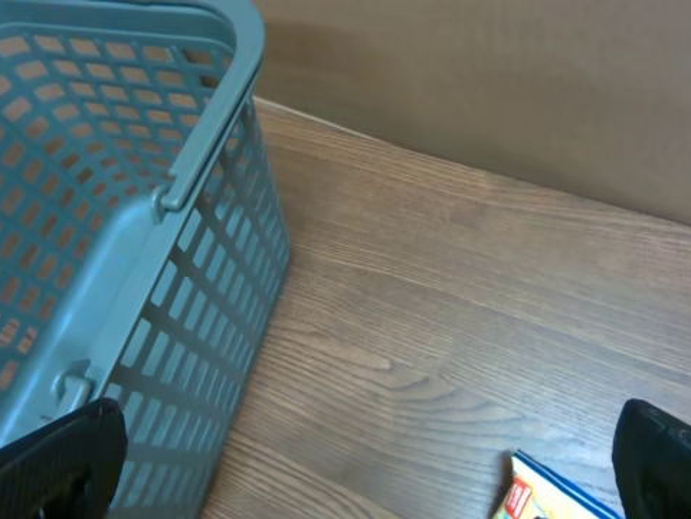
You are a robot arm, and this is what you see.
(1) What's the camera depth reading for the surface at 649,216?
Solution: 19.5 inches, roughly.
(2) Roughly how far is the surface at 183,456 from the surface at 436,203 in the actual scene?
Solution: I'd say 14.4 inches.
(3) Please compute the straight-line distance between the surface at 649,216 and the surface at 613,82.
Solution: Approximately 6.9 inches.
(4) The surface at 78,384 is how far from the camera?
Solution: 7.9 inches or so.
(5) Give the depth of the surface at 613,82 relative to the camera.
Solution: 15.7 inches or so.
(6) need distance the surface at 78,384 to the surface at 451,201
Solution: My estimate is 17.0 inches.
